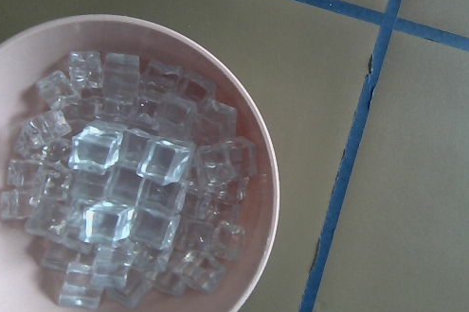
### Does the ice near (x=55, y=89) measure narrower than 1.5 inches?
Yes

### Keeping the camera still, which direction would the ice near (x=55, y=89) have to move to be centred left-to-right in the image? Answer left or right.
right

